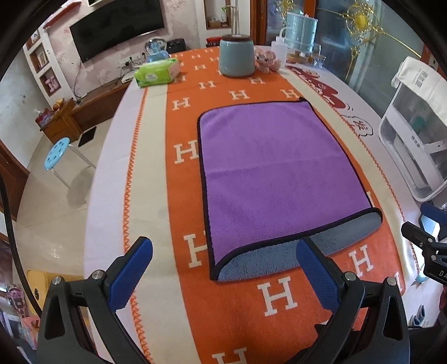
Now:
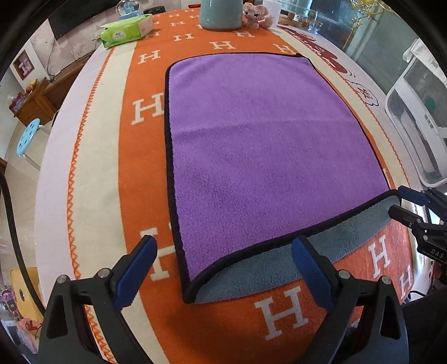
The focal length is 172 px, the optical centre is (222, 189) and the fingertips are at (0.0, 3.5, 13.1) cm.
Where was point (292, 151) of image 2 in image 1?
[286, 185]
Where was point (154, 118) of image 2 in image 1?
[192, 160]
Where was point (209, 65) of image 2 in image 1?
[229, 117]
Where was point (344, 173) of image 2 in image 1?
[326, 198]
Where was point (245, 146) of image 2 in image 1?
[254, 182]
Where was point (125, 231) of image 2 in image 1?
[173, 235]
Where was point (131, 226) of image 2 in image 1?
[177, 232]
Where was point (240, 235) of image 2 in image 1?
[248, 238]
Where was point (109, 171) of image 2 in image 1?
[159, 195]
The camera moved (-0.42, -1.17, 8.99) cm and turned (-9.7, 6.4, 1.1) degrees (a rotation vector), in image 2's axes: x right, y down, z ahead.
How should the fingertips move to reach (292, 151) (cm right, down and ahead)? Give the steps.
In image 1: (286, 185)
Lens distortion: small
With the camera's turn undone = (286, 185) rotated by (9.7, -6.4, -1.1) degrees = (265, 155)
Disparity in x = 265 - 292 = -27 px
Pixels from centre = 265 - 222 = 43 px
Depth = (focal length * move right - pixels from centre * move ahead) / disparity = (172 * (-0.42) - 43 * 8.99) / (-27) = (-72.24 - 386.57) / (-27) = -458.81 / (-27) = 17.0 cm
Right of the camera ~ 7.5 cm
Down from the camera ~ -4.1 cm
Offset = (right, down, depth) - fingertips = (7.5, -4.1, 17.0) - (0.0, 3.5, 13.1) = (7.5, -7.6, 3.9) cm
Would closing now pinch that exact spot? no
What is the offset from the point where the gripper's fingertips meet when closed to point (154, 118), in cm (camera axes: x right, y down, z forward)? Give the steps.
In image 1: (192, 160)
Lens distortion: too large to triangulate
Depth ~ 18.4 cm
Right of the camera ~ -8.2 cm
Down from the camera ~ -8.6 cm
Offset = (right, down, depth) - fingertips = (-8.2, -8.6, 18.4) - (0.0, 3.5, 13.1) = (-8.2, -12.1, 5.3) cm
Would closing now pinch that exact spot? no
